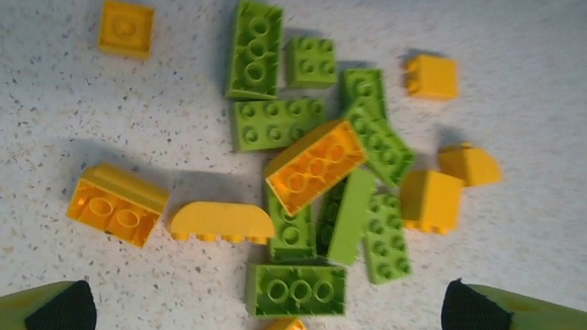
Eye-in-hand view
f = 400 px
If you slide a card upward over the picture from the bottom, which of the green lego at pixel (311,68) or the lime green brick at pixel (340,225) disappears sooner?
the lime green brick
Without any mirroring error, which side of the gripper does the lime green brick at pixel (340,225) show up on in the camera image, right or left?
right
